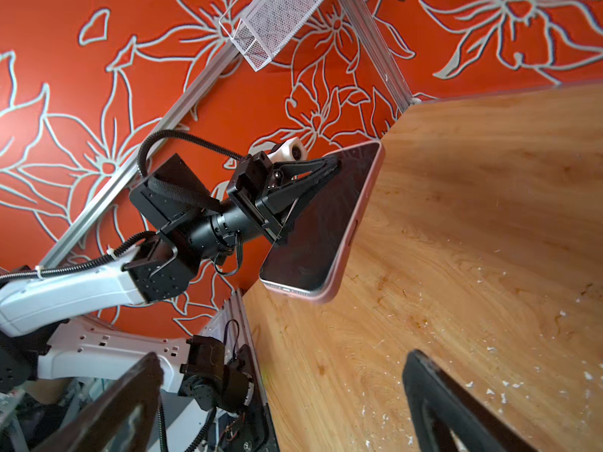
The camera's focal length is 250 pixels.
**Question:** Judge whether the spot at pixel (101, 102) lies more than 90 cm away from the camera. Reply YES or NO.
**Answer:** NO

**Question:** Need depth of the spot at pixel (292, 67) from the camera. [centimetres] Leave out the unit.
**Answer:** 64

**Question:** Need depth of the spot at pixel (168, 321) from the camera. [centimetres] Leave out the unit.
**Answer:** 73

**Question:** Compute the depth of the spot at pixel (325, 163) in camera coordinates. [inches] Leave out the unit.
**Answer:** 10

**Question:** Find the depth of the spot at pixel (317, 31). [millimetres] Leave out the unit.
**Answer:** 641

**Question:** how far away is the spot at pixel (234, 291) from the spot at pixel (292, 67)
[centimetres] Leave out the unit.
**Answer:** 61

